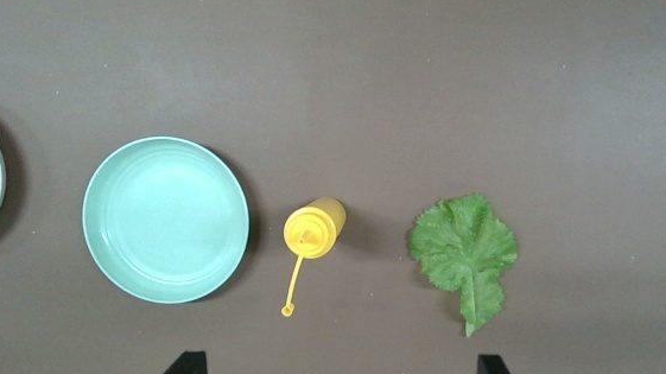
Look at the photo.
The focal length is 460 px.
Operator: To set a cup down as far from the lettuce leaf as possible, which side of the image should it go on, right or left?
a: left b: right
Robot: a
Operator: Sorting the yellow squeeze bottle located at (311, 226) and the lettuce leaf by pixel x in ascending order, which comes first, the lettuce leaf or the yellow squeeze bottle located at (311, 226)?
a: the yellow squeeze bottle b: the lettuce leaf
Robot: a
